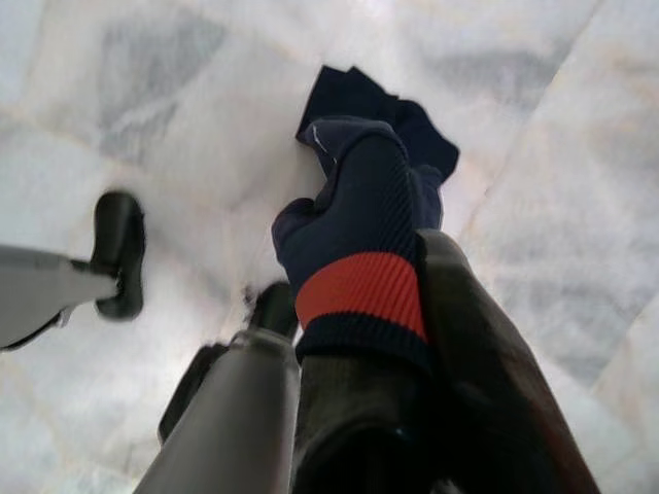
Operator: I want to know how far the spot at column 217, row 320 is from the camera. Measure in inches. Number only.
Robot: 25.4
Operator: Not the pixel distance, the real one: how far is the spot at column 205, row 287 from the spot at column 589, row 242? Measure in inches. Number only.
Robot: 24.3
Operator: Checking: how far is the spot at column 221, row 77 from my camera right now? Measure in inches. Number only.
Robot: 24.1
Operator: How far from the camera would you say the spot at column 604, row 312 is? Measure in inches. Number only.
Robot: 27.4
